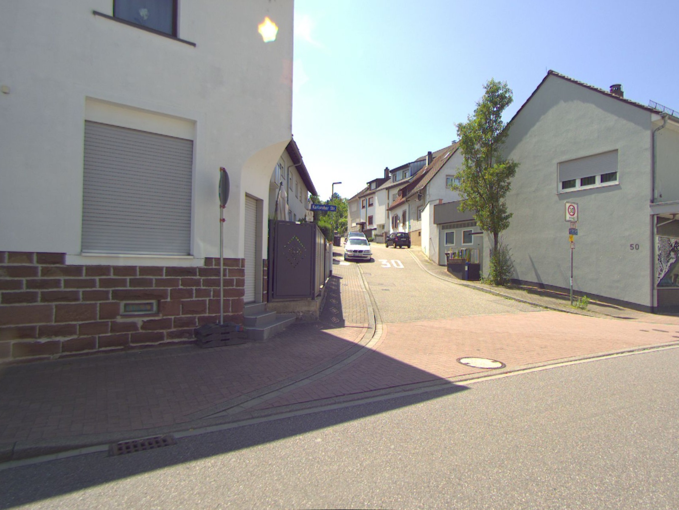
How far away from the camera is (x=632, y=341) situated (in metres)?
8.48

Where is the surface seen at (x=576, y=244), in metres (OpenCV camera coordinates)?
(9.55, -0.40, 16.66)

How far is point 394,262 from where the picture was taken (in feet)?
80.8

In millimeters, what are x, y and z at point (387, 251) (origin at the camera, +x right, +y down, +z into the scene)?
(3538, -212, 30711)

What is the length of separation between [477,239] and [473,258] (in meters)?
1.03

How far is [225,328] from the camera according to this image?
24.0ft

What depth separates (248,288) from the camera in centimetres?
899

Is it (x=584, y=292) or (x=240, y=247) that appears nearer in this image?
(x=240, y=247)

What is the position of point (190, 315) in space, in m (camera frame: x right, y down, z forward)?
(-2.62, 1.02, 7.42)

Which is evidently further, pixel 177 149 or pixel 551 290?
pixel 551 290

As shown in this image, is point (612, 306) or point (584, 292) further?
point (584, 292)

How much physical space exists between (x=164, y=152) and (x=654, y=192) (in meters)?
16.2

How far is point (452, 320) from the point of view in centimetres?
1050

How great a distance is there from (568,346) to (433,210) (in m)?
19.5

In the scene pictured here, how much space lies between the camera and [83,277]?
6521 mm

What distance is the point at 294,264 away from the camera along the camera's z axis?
32.4 ft

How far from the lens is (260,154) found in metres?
8.64

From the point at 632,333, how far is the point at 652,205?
703cm

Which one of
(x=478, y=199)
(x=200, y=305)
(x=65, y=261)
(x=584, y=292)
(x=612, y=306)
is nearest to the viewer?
(x=65, y=261)

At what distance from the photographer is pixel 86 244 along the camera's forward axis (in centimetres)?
673

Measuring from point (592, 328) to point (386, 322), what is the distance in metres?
4.89

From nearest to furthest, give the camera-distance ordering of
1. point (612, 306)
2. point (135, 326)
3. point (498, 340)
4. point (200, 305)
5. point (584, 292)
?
point (135, 326) < point (200, 305) < point (498, 340) < point (612, 306) < point (584, 292)

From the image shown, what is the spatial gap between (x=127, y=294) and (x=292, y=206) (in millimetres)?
26843
